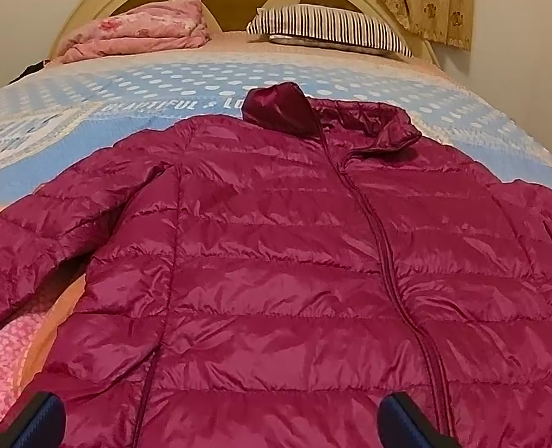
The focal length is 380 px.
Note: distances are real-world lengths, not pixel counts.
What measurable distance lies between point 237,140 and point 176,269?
220mm

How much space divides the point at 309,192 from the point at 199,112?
318mm

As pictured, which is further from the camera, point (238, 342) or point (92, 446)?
point (238, 342)

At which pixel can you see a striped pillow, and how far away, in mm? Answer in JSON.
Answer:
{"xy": [333, 26], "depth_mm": 1385}

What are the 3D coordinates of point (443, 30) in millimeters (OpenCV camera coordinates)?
(872, -998, 1603)

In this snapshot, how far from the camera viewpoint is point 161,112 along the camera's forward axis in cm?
59.3

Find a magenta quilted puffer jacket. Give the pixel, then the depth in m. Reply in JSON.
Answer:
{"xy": [278, 305], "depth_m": 0.223}

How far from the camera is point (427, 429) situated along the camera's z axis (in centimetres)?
8.3

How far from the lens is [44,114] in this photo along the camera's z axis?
640mm

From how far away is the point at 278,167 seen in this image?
0.389m

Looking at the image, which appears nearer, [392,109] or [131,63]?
[392,109]

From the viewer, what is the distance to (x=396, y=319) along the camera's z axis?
225mm

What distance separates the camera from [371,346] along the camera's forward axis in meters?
0.201

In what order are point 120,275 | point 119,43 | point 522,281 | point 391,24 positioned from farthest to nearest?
point 391,24
point 119,43
point 522,281
point 120,275

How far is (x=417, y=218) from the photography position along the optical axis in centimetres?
32.8

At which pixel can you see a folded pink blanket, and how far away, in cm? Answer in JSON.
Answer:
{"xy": [143, 30], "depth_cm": 125.7}

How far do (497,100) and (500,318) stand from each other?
82.59 inches

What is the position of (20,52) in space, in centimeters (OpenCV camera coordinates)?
(-137.4, -106.2, 163.7)

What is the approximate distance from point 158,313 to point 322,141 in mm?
310

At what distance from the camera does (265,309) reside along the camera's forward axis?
0.723 ft
